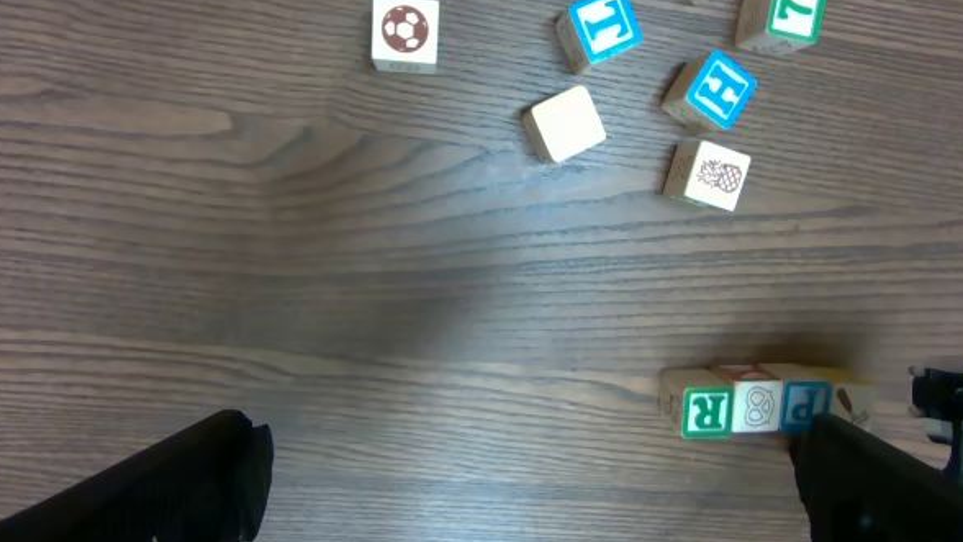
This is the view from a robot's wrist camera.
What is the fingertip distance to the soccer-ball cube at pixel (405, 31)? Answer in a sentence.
The soccer-ball cube at pixel (405, 31) sits 21 centimetres from the gripper's fingertips.
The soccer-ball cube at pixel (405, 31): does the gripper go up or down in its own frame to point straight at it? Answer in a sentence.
In the gripper's frame, pointing straight at the soccer-ball cube at pixel (405, 31) requires the gripper to move up.
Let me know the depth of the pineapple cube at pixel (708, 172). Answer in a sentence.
Judging by eye, the pineapple cube at pixel (708, 172) is 28 centimetres from the camera.
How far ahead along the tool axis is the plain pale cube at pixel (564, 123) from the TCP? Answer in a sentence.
The approach-axis offset between the TCP and the plain pale cube at pixel (564, 123) is 20 centimetres.
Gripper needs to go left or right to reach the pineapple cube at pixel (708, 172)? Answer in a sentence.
Horizontally, the pineapple cube at pixel (708, 172) is offset from the gripper to the right.
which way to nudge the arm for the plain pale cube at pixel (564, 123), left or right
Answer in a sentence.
Compared with the jaws, the plain pale cube at pixel (564, 123) is off to the right.
